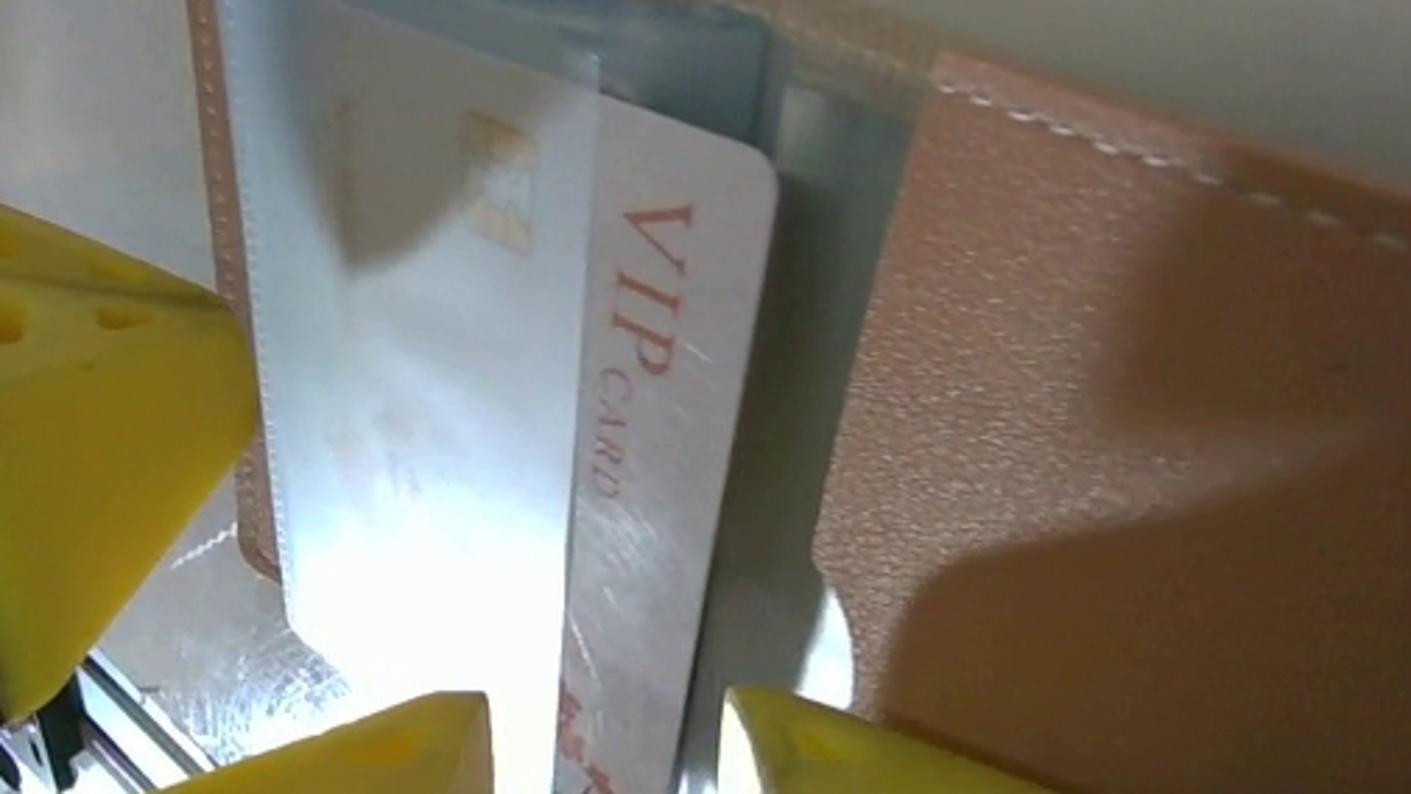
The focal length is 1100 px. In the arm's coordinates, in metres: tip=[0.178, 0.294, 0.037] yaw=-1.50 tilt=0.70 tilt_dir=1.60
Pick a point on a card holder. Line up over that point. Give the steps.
Card holder: pixel (1116, 443)
Spot straight below the gripper: (684, 678)
Error right in the image ≈ 0.031 m
Error up in the image ≈ 0.037 m
Image right, in the arm's axes = (cos(yaw), sin(yaw)) = (cos(-1.50), sin(-1.50)) = (0.071, -0.997)
Image up, in the arm's axes = (-sin(yaw), cos(yaw)) = (0.997, 0.071)
Move = error right × image right + error up × image up = 0.031 × (0.071, -0.997) + 0.037 × (0.997, 0.071) = (0.039, -0.028) m
Target = tip + move = (0.178, 0.294) + (0.039, -0.028) = (0.217, 0.266) m
Length of the move = √(0.039² + (-0.028)²) = 0.048 m
Lined up before moving (within 0.02 m)? 0.048 ≥ 0.02, so no
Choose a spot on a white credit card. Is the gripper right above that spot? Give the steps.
White credit card: pixel (683, 197)
Spot straight below the gripper: (684, 678)
Error right in the image ≈ -0.003 m
Error up in the image ≈ 0.045 m
Image right, in the arm's axes = (cos(yaw), sin(yaw)) = (cos(-1.50), sin(-1.50)) = (0.071, -0.997)
Image up, in the arm's axes = (-sin(yaw), cos(yaw)) = (0.997, 0.071)
Move = error right × image right + error up × image up = -0.003 × (0.071, -0.997) + 0.045 × (0.997, 0.071) = (0.045, 0.006) m
Target = tip + move = (0.178, 0.294) + (0.045, 0.006) = (0.223, 0.300) m
Length of the move = √(0.045² + 0.006²) = 0.045 m
Lined up (within 0.02 m)? 0.045 ≥ 0.02, so no
